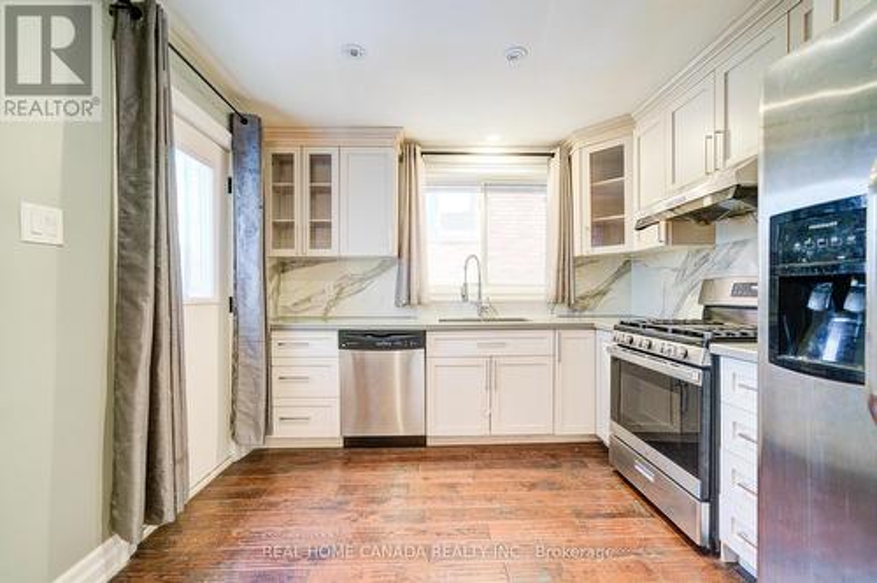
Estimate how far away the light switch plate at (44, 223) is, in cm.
133.2
